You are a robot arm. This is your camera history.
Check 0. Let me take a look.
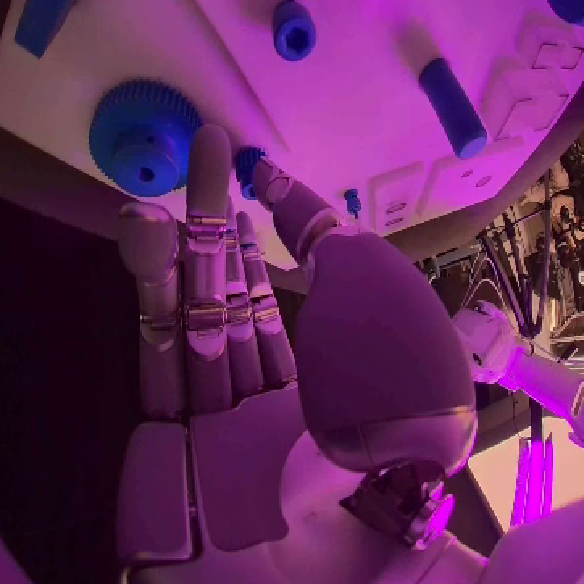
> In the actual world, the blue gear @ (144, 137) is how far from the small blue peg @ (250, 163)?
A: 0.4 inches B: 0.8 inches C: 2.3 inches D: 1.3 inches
C
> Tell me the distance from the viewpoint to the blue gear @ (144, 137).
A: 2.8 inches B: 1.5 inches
A
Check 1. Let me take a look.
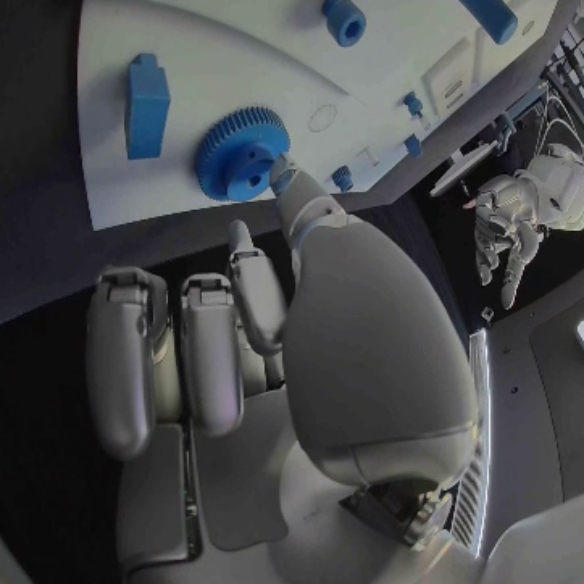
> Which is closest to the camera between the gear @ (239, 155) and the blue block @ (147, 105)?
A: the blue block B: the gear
A
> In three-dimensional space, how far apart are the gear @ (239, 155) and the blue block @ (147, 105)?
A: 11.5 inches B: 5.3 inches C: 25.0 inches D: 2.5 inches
D
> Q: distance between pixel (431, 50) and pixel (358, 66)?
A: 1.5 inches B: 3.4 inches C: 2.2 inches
B
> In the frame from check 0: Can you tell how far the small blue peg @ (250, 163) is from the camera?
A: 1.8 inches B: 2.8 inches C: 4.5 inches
C
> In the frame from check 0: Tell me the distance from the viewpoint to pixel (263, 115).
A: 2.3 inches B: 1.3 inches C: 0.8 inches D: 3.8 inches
D
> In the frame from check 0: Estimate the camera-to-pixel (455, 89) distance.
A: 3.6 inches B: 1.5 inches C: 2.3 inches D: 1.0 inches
C
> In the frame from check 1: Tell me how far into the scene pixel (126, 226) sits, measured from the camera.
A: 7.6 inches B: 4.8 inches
B
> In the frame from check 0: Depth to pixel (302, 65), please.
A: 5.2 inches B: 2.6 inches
B
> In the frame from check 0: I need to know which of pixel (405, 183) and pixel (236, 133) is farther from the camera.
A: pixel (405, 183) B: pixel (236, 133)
A
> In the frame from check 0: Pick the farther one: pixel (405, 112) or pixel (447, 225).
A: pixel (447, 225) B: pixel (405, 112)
A
